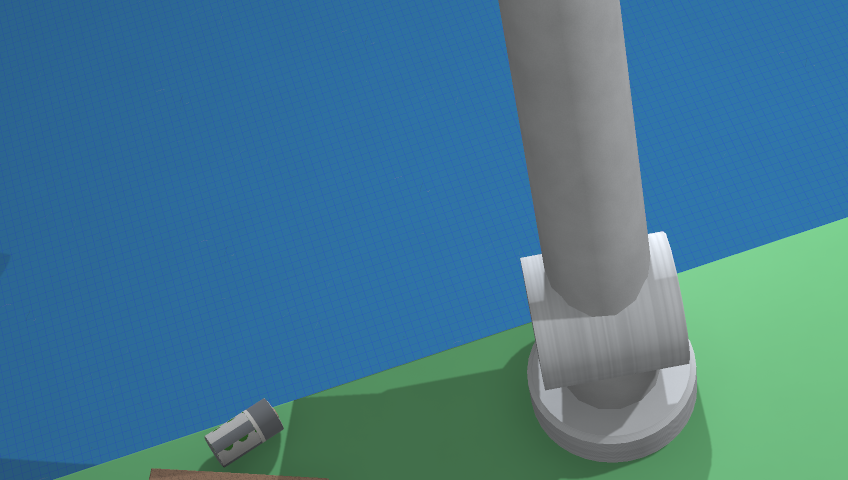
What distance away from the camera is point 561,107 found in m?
1.144

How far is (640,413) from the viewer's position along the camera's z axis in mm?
1340

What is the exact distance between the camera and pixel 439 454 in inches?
54.47

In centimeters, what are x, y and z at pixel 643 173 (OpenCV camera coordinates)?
(24.9, -7.5, 226.4)

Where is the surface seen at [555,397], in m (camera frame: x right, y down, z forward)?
(0.089, 0.107, 1.356)

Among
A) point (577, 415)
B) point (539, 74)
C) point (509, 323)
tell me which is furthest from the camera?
point (509, 323)

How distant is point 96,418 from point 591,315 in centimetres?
104.5

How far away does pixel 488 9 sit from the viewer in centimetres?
242.8

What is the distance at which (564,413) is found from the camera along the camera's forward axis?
1348 millimetres

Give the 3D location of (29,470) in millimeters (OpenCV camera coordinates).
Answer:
(-426, 249, 2160)

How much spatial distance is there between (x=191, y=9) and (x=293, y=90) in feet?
0.642

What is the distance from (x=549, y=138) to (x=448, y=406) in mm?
301

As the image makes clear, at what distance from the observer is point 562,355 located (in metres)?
1.266

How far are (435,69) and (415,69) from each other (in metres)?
0.024

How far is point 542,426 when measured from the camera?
4.514ft

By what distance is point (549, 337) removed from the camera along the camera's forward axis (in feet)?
4.142

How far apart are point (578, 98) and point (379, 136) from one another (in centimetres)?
121.3

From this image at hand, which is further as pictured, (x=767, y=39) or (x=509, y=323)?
(x=767, y=39)

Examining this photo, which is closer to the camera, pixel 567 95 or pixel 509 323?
pixel 567 95

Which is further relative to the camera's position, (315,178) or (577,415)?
(315,178)

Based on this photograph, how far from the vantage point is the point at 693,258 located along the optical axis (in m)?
2.193

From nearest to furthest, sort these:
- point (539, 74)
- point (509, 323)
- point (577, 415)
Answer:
point (539, 74)
point (577, 415)
point (509, 323)

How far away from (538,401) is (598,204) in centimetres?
21.0
